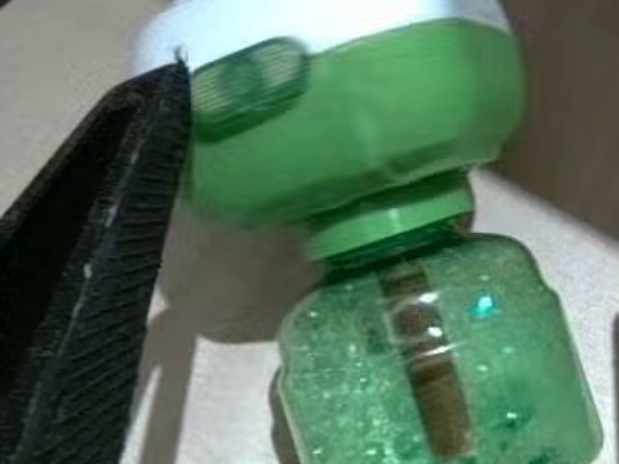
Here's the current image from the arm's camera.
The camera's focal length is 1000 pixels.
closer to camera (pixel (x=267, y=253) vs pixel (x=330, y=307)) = pixel (x=330, y=307)
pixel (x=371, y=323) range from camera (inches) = 5
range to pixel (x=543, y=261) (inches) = 8
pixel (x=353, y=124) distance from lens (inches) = 5
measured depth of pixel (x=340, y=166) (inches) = 5
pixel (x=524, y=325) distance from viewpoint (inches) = 5
